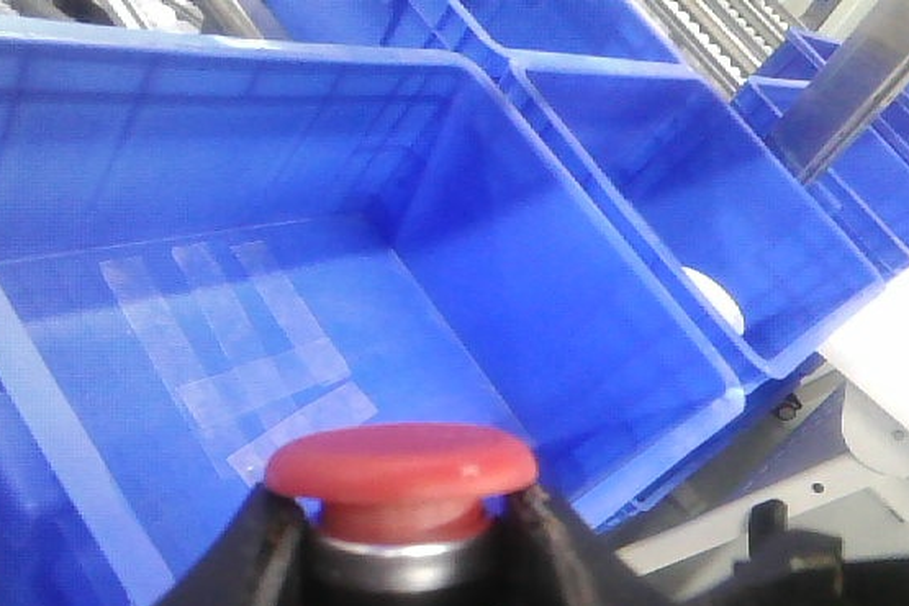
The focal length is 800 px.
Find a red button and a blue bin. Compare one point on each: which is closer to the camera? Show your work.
Red button: pixel (395, 482), depth ≈ 10.6 cm
Blue bin: pixel (174, 254), depth ≈ 55.1 cm
Compare the depths: 10.6 < 55.1
Answer: red button
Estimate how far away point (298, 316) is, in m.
0.587
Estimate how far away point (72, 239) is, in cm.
49.4
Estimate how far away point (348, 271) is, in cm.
64.8
